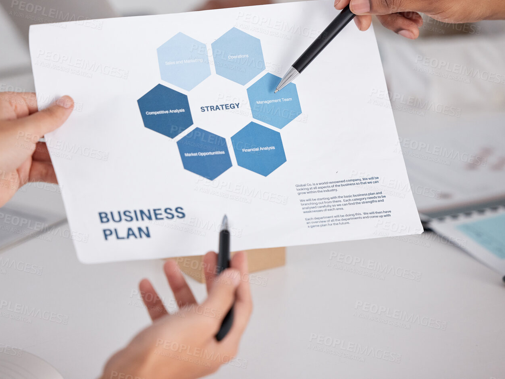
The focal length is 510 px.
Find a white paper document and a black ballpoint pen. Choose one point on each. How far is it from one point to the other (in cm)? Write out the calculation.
White paper document: at (220, 133), depth ≈ 43.0 cm
Black ballpoint pen: at (335, 26), depth ≈ 42.3 cm
Difference across the image ≈ 13.0 cm
Depth difference = 43.0 - 42.3 = 0.7 cm
Distance = sqrt(difference across the image^2 + depth difference^2) = sqrt(13.0^2 + 0.7^2) = 13.0 cm
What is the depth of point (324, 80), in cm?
43.6
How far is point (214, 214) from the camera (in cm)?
42.5
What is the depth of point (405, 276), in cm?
49.6
